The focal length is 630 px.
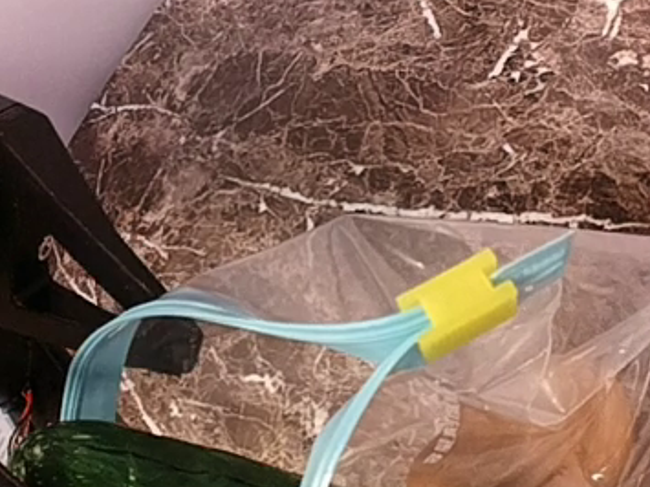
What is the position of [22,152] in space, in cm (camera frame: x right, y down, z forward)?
(-7.5, -2.2, 14.3)

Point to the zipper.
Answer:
(213, 313)

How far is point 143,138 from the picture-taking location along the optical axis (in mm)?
523

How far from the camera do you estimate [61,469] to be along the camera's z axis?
0.106 metres

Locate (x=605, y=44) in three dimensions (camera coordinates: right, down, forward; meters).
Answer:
(0.156, -0.108, 0.311)

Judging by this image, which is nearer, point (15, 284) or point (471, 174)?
point (15, 284)

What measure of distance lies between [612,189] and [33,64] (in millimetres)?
562

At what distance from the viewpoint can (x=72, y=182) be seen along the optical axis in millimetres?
148

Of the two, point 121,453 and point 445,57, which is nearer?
point 121,453

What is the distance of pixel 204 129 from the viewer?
479mm

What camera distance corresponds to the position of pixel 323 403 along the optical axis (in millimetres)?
322

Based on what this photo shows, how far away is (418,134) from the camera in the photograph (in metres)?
0.360

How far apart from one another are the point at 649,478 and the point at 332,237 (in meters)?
0.211

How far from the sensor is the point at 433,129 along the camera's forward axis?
1.164 feet

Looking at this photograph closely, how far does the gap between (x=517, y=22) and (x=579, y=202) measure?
0.426 feet

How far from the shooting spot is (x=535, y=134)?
1.037 feet

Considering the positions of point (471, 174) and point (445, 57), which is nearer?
point (471, 174)
